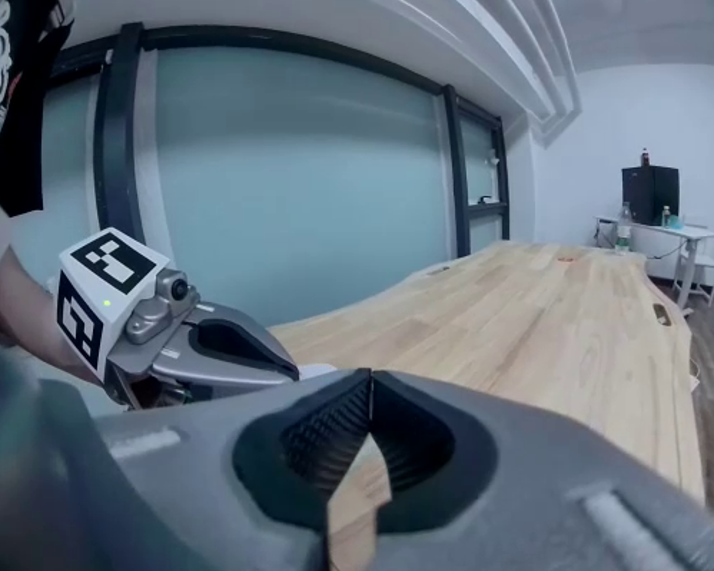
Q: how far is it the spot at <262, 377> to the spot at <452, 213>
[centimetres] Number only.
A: 153.5
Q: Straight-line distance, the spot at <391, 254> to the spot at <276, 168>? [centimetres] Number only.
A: 71.7
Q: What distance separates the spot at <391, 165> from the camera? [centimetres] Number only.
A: 103.9
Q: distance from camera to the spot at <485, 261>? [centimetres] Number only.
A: 79.6
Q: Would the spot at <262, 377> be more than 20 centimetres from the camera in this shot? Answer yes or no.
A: No
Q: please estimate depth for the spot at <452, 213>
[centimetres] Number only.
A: 137.3
